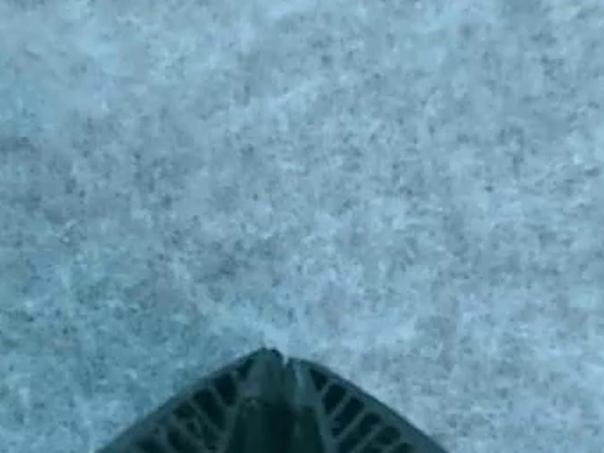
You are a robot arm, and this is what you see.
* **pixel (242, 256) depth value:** 140 millimetres
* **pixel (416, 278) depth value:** 137 millimetres
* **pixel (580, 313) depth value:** 132 millimetres
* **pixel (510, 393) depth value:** 133 millimetres
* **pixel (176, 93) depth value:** 146 millimetres
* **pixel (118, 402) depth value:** 141 millimetres
